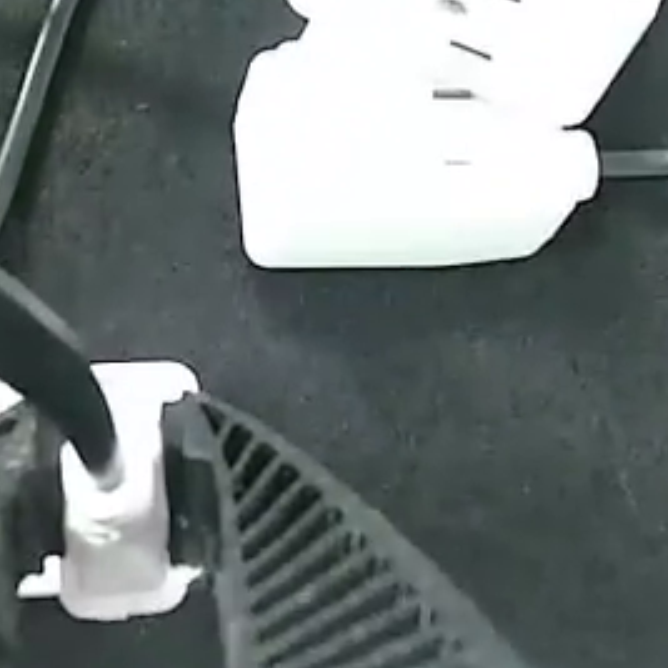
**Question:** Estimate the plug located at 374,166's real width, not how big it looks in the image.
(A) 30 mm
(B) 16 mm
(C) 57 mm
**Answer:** (A) 30 mm

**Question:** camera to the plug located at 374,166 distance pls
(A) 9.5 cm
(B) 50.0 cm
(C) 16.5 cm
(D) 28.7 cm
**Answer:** (C) 16.5 cm

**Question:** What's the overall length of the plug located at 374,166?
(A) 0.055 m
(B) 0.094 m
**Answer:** (A) 0.055 m

